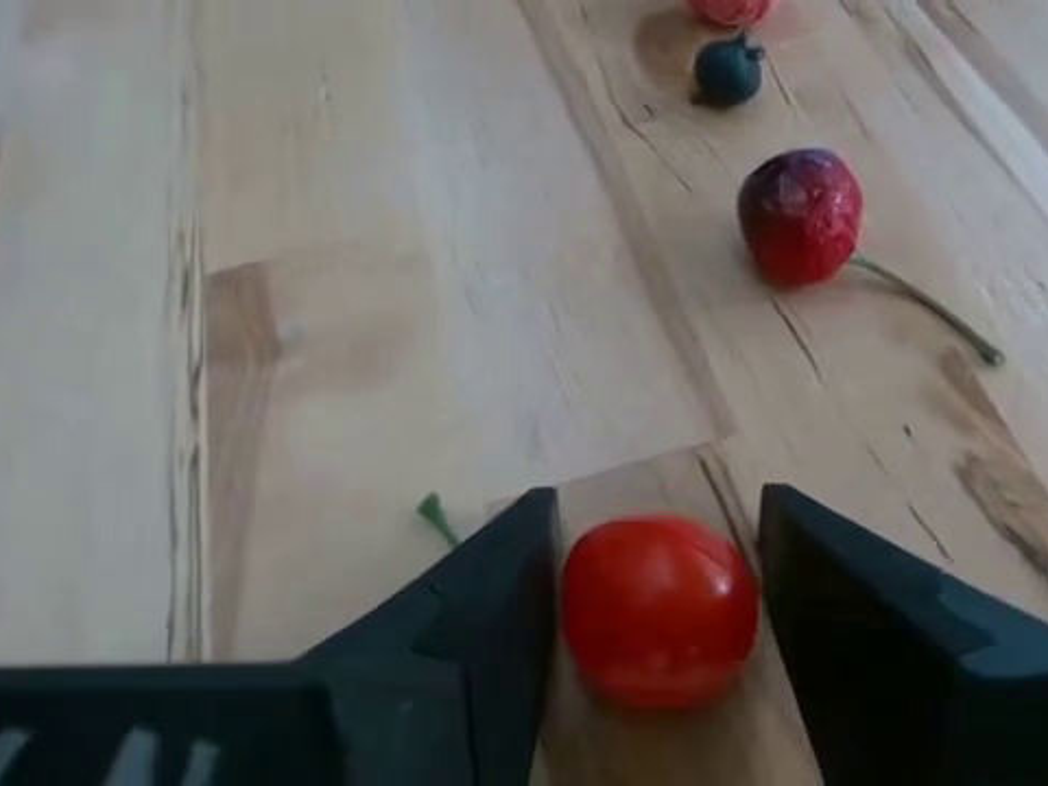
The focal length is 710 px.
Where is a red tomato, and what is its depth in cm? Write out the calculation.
Pixel: (658, 577)
Edges: (562, 611), (756, 611)
Apparent size = 756 - 562 = 194 px
Real size ≈ 2.6 cm
Depth = focal length × real size / apparent size = 710 × 2.6 / 194 = 9.5 cm
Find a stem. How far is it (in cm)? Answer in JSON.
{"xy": [987, 350], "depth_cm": 12.7}
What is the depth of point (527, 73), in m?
0.169
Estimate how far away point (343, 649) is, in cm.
6.0
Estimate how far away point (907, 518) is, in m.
0.112
